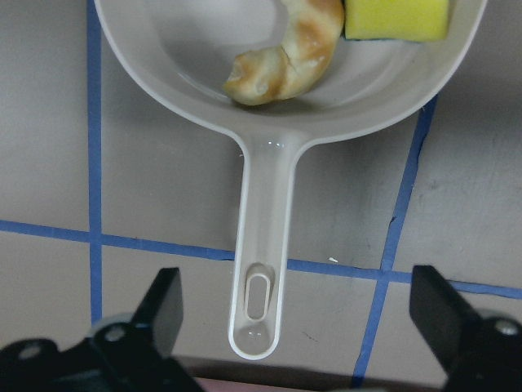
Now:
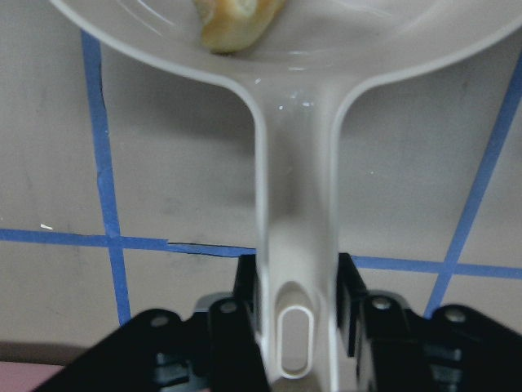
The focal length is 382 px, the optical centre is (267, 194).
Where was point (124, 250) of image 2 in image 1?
[390, 283]
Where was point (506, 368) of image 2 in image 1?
on the gripper
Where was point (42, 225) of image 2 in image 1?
[330, 258]
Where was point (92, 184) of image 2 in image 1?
[384, 226]
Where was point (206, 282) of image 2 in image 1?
hidden
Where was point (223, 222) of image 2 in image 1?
[480, 263]
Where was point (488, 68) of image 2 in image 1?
out of view
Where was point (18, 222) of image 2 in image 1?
[310, 255]
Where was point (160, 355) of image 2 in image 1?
on the gripper
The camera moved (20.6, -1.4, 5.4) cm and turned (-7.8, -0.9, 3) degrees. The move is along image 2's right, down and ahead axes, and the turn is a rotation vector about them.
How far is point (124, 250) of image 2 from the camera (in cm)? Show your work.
Match in image 1: (390, 283)
Lens distortion: small
With the camera's turn undone = (390, 283) rotated by (7.8, 0.9, -3) degrees = (397, 223)
Disparity in x = 397 - 124 = 273 px
Pixels from centre = 397 - 267 = 130 px
Depth = (focal length × move right - pixels from centre × move ahead) / disparity = (382 × 20.6 - 130 × 5.4) / 273 = (7869.2 - 702) / 273 = 7167.2 / 273 = 26.3 cm
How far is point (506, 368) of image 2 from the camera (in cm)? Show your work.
Match in image 1: it moves with the camera, so can't triangulate
Depth by eye ≈ 9.2 cm
